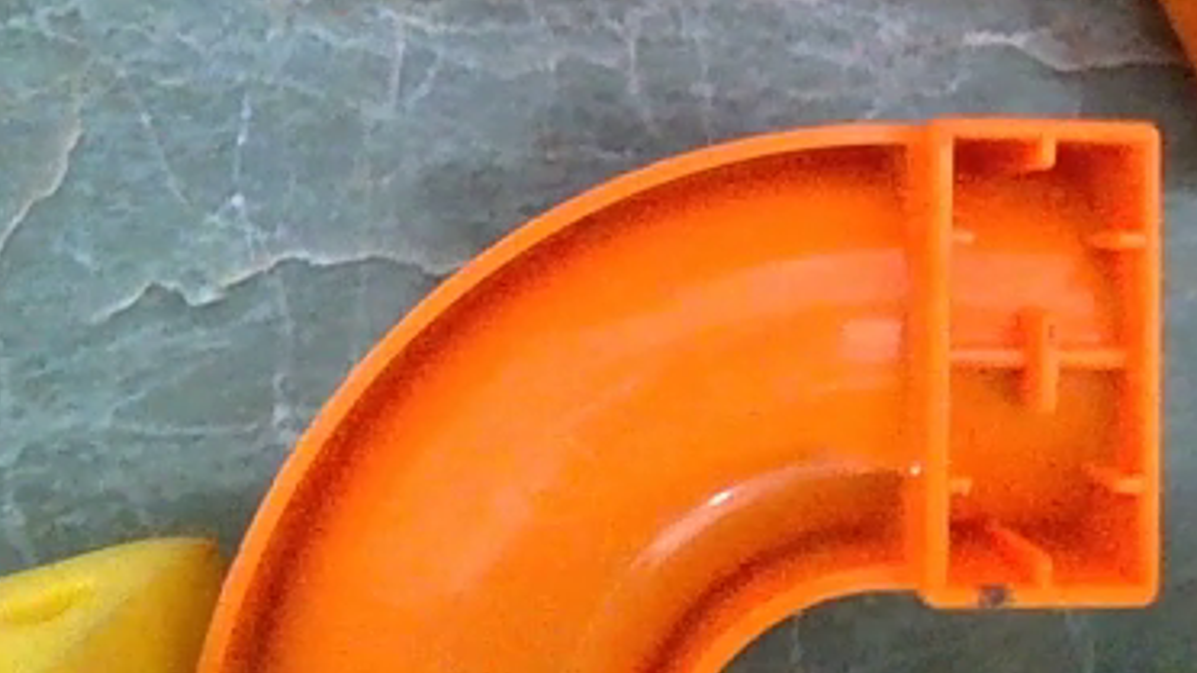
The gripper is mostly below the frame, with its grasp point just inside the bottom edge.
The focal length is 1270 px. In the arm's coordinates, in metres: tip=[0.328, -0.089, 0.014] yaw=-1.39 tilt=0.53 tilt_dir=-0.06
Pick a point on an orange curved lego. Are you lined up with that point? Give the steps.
Orange curved lego: at (786, 371)
Spot straight below the gripper: (734, 642)
Error right in the image ≈ 0.003 m
Error up in the image ≈ 0.021 m
Image right, in the arm's axes = (cos(yaw), sin(yaw)) = (cos(-1.39), sin(-1.39)) = (0.180, -0.984)
Image up, in the arm's axes = (-sin(yaw), cos(yaw)) = (0.984, 0.180)
Move = error right * image right + error up * image up = 0.003 * (0.180, -0.984) + 0.021 * (0.984, 0.180) = (0.021, 0.001) m
Target = tip + move = (0.328, -0.089) + (0.021, 0.001) = (0.349, -0.088) m
Distance to move = sqrt(0.021^2 + 0.001^2) = 0.021 m
Lined up (within 0.02 m)? 0.021 >= 0.02, so no
